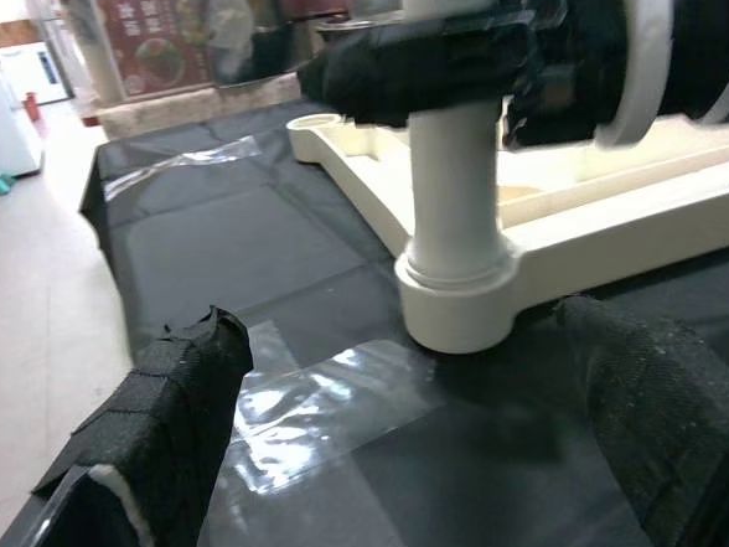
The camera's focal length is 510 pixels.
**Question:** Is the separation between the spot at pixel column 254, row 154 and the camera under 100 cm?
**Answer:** yes

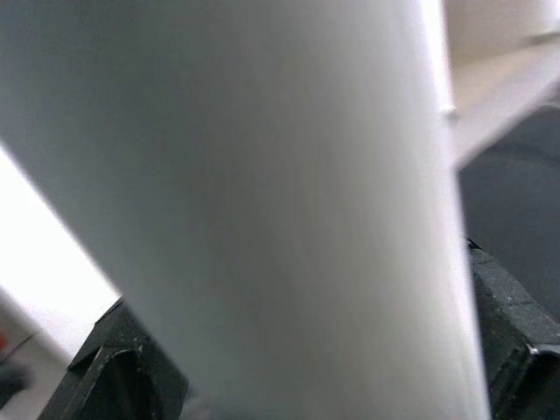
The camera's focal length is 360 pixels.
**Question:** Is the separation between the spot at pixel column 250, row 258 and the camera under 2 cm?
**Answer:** no

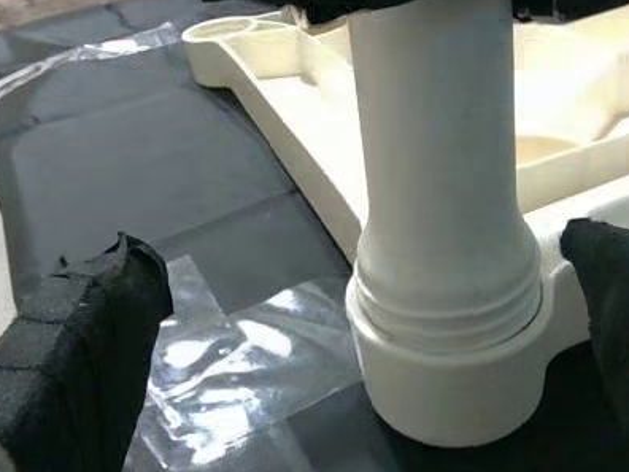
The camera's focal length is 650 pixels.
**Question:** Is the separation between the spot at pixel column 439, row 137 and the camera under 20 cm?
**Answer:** yes

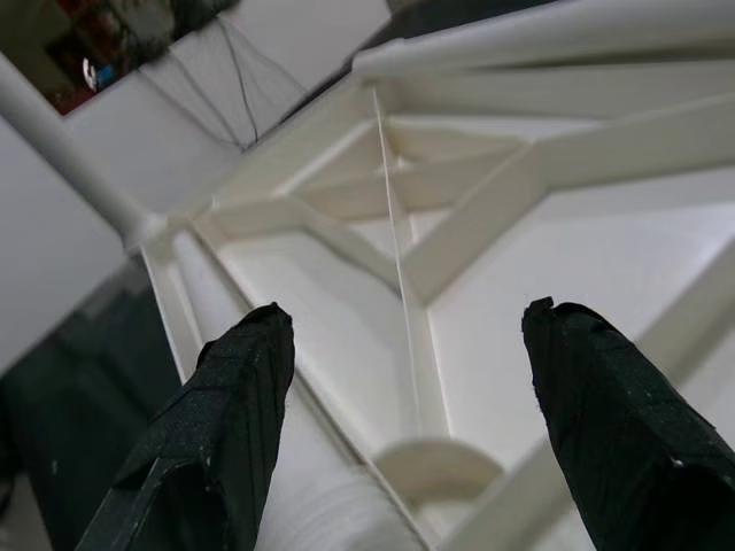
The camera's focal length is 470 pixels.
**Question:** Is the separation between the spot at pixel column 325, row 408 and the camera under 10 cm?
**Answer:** no

